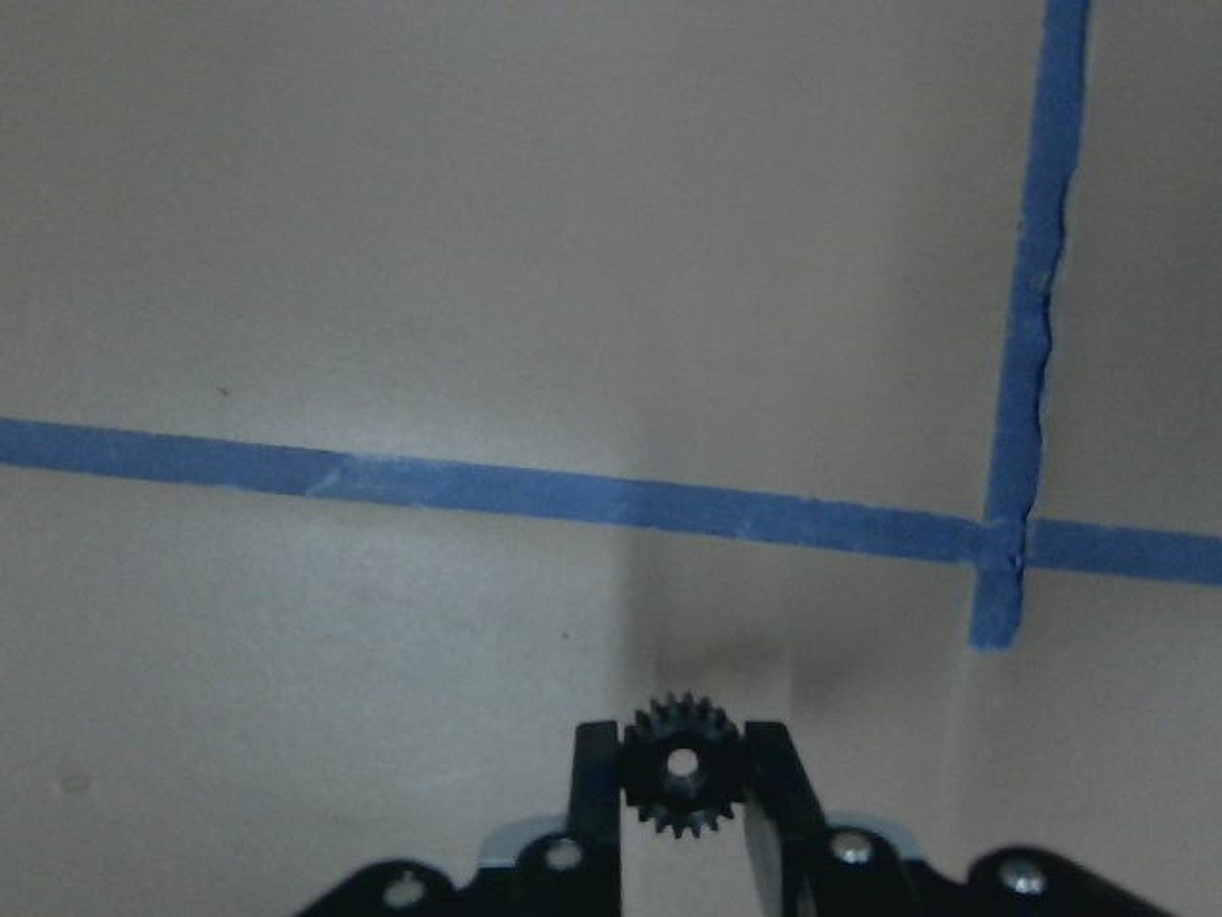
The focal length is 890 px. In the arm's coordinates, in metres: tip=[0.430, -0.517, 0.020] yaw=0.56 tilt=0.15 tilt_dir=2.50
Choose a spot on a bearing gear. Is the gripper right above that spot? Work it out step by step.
Bearing gear: pixel (680, 753)
Going straight down, the gripper lands at: (680, 778)
Error right in the image ≈ 0.000 m
Error up in the image ≈ 0.004 m
Image right, in the arm's axes = (cos(yaw), sin(yaw)) = (cos(0.56), sin(0.56)) = (0.847, 0.531)
Image up, in the arm's axes = (-sin(yaw), cos(yaw)) = (-0.531, 0.847)
Move = error right * image right + error up * image up = 0.000 * (0.847, 0.531) + 0.004 * (-0.531, 0.847) = (-0.002, 0.003) m
Target = tip + move = (0.430, -0.517) + (-0.002, 0.003) = (0.428, -0.514) m
Length of the move = sqrt((-0.002)^2 + 0.003^2) = 0.004 m
Lined up (within 0.02 m)? 0.004 < 0.02, so yes
